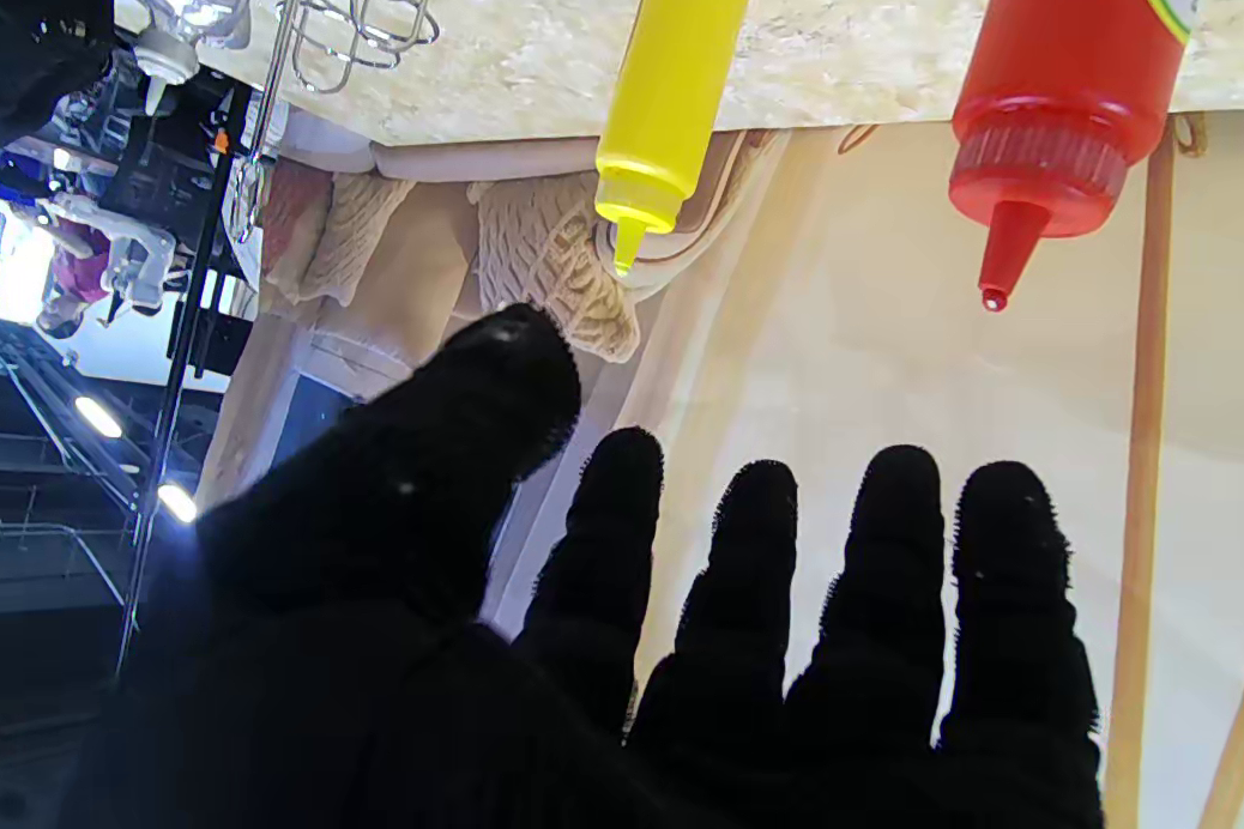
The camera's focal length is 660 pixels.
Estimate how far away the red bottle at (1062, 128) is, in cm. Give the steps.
Real span ≈ 4.5 cm
Opposite edges: (958, 99), (1150, 153)
Span in pixels = √((1150 − 958)² + (153 − 99)²) = 199 px
Distance = focal length × real span / span in pixels = 660 × 4.5 / 199 = 14.9 cm
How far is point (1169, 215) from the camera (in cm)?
34.3
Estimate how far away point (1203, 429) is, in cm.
31.7
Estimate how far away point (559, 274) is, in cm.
57.1
